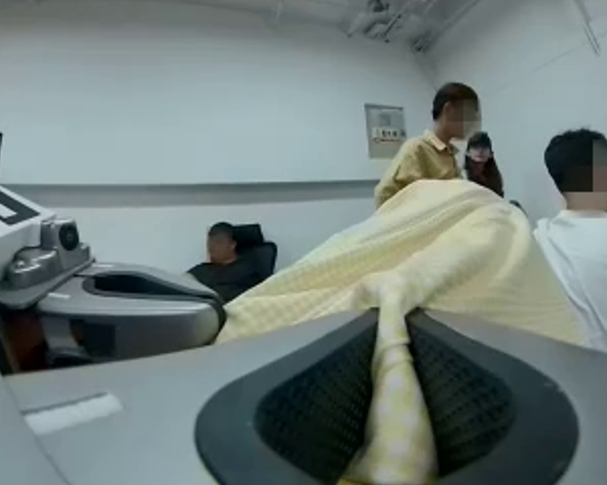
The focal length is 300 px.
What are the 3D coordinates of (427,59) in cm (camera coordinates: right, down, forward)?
(139.1, -213.3, 293.8)

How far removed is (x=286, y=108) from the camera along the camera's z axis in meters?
2.646

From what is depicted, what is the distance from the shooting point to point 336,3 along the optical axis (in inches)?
88.33

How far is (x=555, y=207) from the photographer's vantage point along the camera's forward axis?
1860 mm

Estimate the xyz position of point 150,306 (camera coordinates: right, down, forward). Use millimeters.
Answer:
(-87, 38, 180)

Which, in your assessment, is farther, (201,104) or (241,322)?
(201,104)

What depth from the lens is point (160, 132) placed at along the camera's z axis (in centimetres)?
243.8

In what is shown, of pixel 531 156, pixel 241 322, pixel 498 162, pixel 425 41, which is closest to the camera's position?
pixel 241 322

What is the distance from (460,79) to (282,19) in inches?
77.32

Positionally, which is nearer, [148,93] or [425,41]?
[148,93]

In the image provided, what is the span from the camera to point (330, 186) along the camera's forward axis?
282.6 centimetres

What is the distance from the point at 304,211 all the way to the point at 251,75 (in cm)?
132.1

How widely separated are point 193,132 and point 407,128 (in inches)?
82.11

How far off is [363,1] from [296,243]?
235.3 centimetres

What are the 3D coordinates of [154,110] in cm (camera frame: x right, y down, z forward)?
(-129.4, -102.4, 241.2)

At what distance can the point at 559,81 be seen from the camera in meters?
1.535

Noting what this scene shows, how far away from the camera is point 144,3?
89.67 inches

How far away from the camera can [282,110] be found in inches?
103.74

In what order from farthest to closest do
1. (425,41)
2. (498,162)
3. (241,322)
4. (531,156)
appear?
(425,41), (498,162), (531,156), (241,322)

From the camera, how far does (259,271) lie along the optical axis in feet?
7.704

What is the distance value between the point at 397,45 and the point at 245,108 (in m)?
1.875

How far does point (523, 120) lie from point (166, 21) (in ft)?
10.937
